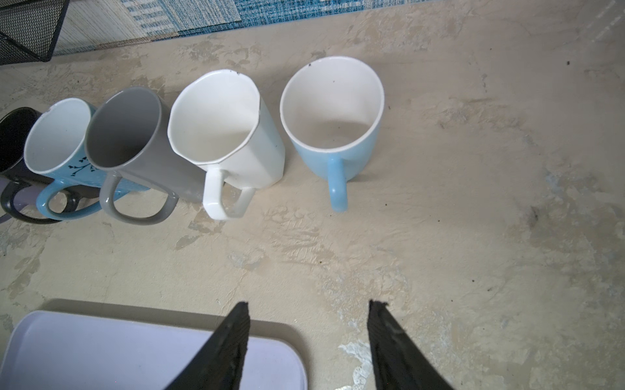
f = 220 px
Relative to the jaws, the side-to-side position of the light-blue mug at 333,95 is 2.7 cm to the right.
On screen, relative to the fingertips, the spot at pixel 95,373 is lower.
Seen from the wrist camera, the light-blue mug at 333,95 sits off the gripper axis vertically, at 7.0 cm up.
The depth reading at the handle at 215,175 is 17.8 cm.
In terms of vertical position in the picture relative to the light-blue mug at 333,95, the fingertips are further down.
